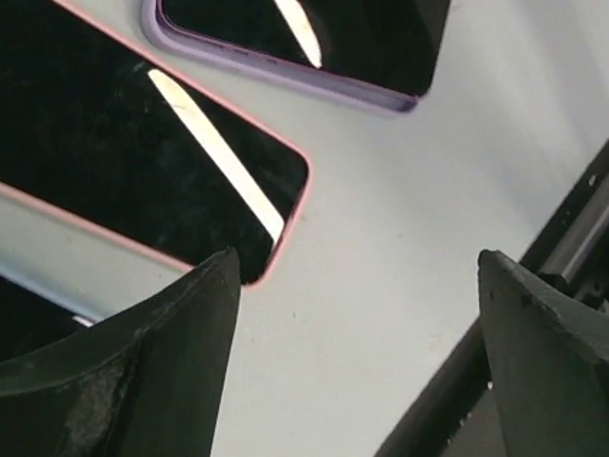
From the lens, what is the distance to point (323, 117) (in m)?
0.291

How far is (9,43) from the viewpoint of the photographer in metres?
0.213

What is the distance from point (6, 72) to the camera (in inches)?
8.40

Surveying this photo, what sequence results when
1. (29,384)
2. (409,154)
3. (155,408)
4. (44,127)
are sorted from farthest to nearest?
(409,154) > (44,127) > (155,408) > (29,384)

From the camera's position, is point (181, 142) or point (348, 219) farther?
point (348, 219)

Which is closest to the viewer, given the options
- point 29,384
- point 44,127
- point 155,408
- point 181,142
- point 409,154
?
point 29,384

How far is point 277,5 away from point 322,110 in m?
0.057

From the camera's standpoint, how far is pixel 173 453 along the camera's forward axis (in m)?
0.104

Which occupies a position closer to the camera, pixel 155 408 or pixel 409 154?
pixel 155 408

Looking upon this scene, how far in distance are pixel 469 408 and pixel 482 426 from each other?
1.8cm

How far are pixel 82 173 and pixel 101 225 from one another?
0.022 meters

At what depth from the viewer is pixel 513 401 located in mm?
113

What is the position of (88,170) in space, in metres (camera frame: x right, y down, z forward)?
(-0.084, -0.023, 0.230)

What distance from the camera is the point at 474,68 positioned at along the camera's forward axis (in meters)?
0.341

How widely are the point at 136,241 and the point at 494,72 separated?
0.804 ft

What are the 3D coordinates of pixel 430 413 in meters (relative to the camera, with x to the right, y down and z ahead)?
(0.078, 0.114, 0.348)

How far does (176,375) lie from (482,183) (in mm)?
289

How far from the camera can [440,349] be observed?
0.346 metres

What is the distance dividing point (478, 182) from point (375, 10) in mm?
130

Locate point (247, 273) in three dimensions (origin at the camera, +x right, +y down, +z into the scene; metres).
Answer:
(-0.026, 0.020, 0.267)

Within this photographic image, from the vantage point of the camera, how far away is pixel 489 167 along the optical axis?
355 millimetres

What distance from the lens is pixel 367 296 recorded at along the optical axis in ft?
1.030

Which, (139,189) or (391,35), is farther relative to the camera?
(391,35)
